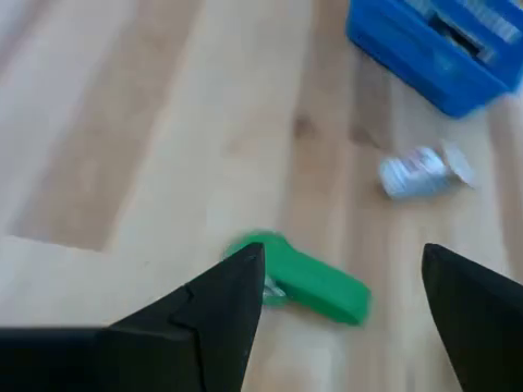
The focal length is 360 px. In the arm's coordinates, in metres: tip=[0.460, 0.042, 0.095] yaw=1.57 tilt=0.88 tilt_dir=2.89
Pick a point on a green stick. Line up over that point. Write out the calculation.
Green stick: pixel (305, 284)
Going straight down, the gripper lands at: (275, 314)
Gap right in the image ~ 0.008 m
Gap up in the image ~ 0.009 m
Image right, in the arm's axes = (cos(yaw), sin(yaw)) = (cos(1.57), sin(1.57)) = (0.001, 1.000)
Image up, in the arm's axes = (-sin(yaw), cos(yaw)) = (-1.000, 0.001)
Move = gap right * image right + gap up * image up = 0.008 * (0.001, 1.000) + 0.009 * (-1.000, 0.001) = (-0.009, 0.008) m
Goal = tip + move = (0.460, 0.042) + (-0.009, 0.008) = (0.451, 0.050) m
Length of the move = sqrt((-0.009)**2 + 0.008**2) = 0.012 m
Lined up already (within 0.02 m)? 0.012 < 0.02, so yes
